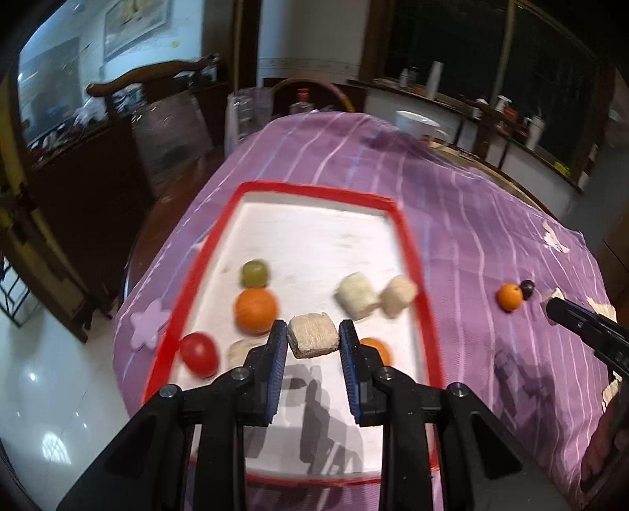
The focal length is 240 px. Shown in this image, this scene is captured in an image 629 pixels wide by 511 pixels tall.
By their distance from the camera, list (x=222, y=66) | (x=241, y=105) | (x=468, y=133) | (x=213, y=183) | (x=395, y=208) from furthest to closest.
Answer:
(x=468, y=133) > (x=222, y=66) > (x=241, y=105) > (x=213, y=183) > (x=395, y=208)

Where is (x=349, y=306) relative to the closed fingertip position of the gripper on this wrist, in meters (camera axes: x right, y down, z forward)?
(0.030, 0.000, 0.069)

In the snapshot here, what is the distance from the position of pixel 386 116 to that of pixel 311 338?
5.510 feet

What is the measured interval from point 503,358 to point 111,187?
121.4 centimetres

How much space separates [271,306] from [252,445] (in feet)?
0.348

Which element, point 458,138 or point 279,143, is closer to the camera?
point 279,143

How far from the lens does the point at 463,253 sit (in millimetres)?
277

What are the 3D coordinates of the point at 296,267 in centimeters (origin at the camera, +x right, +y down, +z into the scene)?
(-1.7, 0.3, 23.9)

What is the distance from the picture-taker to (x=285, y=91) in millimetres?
1423

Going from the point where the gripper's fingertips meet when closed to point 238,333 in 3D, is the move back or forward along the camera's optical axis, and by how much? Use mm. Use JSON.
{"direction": "forward", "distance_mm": 56}

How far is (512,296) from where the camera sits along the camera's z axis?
0.213m

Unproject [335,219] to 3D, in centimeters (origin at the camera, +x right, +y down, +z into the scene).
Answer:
(2.8, -5.6, 29.6)

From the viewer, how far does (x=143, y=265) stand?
10.14 inches

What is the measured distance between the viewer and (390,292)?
19.9 cm

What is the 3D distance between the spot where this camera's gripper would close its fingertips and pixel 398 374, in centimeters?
6.4

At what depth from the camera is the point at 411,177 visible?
41.3 centimetres

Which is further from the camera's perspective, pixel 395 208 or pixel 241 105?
pixel 241 105

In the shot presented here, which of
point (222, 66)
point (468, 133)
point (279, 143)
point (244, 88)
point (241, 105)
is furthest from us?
point (244, 88)

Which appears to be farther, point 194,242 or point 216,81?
point 216,81

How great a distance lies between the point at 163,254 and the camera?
24.7 centimetres

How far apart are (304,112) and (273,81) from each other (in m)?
1.315

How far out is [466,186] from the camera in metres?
0.418

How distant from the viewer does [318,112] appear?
0.397m

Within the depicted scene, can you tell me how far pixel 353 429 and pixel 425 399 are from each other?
0.351 feet

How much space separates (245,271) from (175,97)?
0.589 m

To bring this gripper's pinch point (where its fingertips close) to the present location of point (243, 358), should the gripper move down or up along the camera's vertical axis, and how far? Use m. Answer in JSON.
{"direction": "down", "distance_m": 0.027}

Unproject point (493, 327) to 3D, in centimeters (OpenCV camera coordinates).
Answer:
(20.2, 7.1, 20.8)
